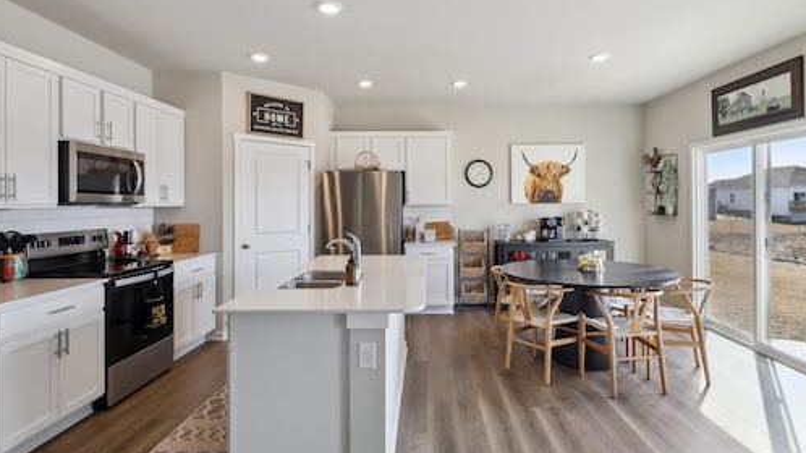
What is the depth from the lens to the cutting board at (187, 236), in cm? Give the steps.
Edge pixels: (186, 222), (186, 254)
Actual size across the line of sight: about 31.3 cm
Size in pixels = 254 - 222 = 32 px
Focal length: about 420 px
Distance from the camera = focal length * actual size / size in pixels = 420 * 31.3 / 32 = 410.8 cm
